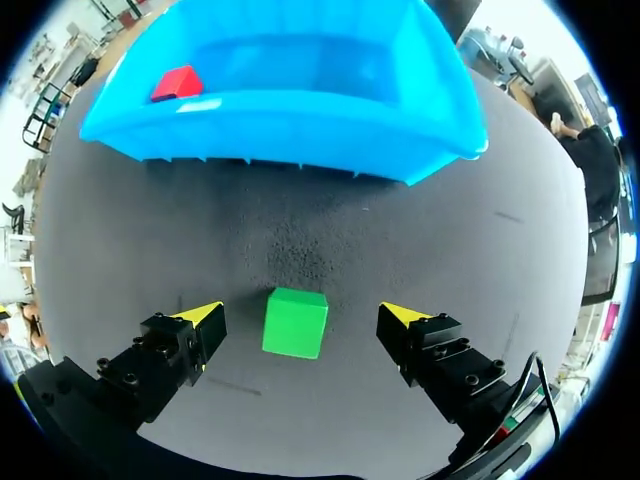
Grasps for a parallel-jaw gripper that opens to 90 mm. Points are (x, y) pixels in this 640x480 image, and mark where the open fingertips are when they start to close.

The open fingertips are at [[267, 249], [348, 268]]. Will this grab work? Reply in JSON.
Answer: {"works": false, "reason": "misses"}

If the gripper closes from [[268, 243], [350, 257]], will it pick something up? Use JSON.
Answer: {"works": false, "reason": "misses"}

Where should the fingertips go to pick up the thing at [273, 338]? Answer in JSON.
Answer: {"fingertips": [[254, 307], [340, 322]]}

